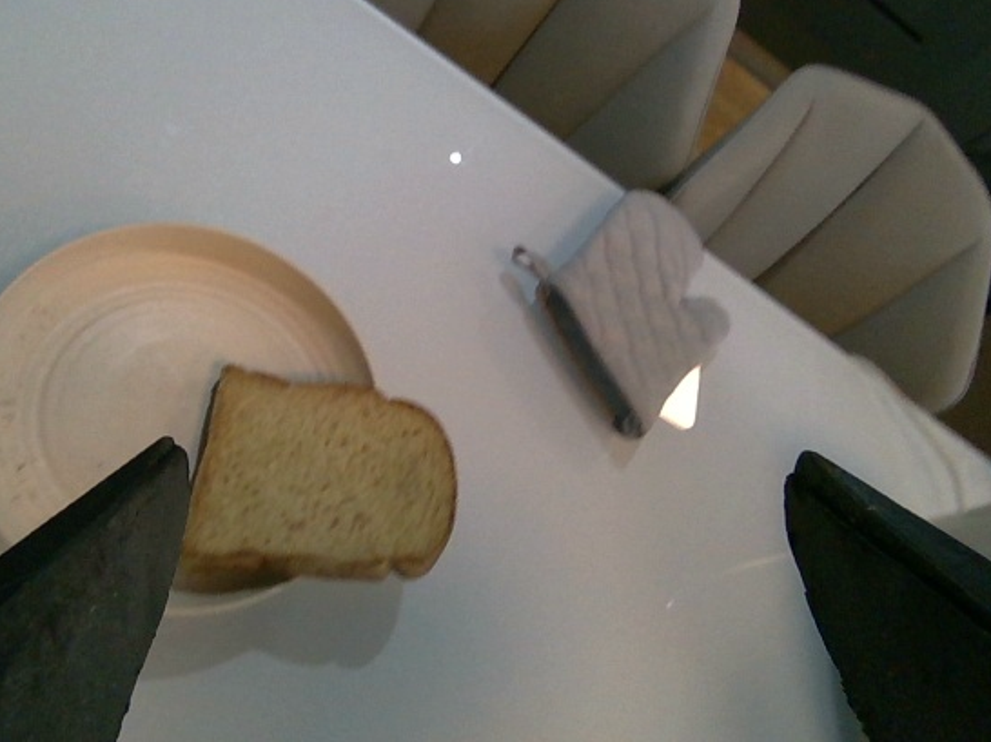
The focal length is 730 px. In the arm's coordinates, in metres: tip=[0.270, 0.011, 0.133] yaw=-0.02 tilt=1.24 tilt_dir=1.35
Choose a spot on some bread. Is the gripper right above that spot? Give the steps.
Bread: at (318, 483)
Where the gripper would land: (77, 739)
Offset right in the picture ≈ 0.080 m
Offset up in the picture ≈ 0.119 m
Picture right, in the arm's axes = (cos(yaw), sin(yaw)) = (cos(-0.02), sin(-0.02)) = (1.000, -0.020)
Picture up, in the arm's axes = (-sin(yaw), cos(yaw)) = (0.020, 1.000)
Move = offset right * picture right + offset up * picture up = 0.080 * (1.000, -0.020) + 0.119 * (0.020, 1.000) = (0.082, 0.117) m
Goal = tip + move = (0.270, 0.011) + (0.082, 0.117) = (0.352, 0.128) m
Distance to move = sqrt(0.082^2 + 0.117^2) = 0.143 m
Lined up (within 0.02 m)? 0.143 >= 0.02, so no
